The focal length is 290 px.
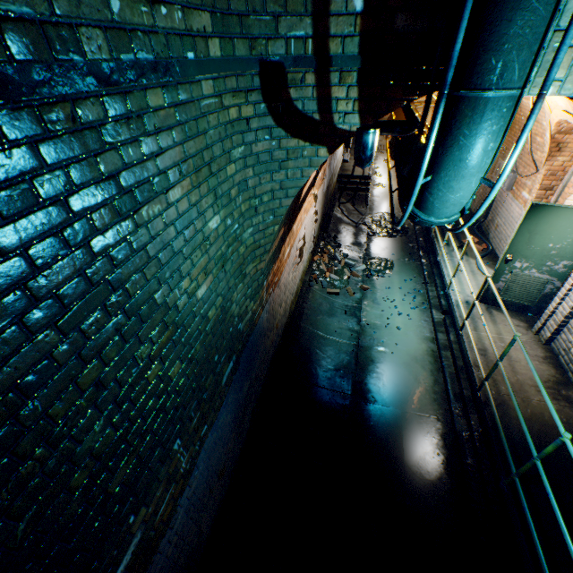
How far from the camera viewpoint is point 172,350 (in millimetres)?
1873

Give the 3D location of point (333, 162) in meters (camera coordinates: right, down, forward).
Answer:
(1.61, -4.26, 9.84)

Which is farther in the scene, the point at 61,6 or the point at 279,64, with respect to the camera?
the point at 279,64

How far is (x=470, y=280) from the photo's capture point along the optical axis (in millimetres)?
6402

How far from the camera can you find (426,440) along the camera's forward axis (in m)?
4.72

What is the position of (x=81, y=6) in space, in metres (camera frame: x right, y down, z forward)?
(-0.73, -1.00, 1.02)

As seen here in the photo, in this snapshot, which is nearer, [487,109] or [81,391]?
[81,391]

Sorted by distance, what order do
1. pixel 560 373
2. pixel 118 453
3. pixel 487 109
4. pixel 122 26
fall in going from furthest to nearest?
pixel 560 373
pixel 487 109
pixel 118 453
pixel 122 26

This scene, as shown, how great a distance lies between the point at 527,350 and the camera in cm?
488

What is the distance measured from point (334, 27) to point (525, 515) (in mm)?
5073

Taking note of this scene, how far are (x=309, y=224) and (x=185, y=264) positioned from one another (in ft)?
16.5

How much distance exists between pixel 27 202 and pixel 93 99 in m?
0.49

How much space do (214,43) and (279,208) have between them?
1391mm

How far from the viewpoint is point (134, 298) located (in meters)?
1.47

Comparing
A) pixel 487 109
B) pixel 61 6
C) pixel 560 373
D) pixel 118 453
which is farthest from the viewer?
pixel 560 373

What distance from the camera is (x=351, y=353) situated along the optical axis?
5977 millimetres

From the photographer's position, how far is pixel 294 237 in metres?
5.02

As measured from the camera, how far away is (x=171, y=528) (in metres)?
2.19

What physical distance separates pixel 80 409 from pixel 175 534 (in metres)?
1.76

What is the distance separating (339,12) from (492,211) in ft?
25.2

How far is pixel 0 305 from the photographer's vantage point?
0.90 metres

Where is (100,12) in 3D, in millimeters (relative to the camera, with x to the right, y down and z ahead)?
(-709, -1043, 1093)

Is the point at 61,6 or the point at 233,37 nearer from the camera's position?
the point at 61,6
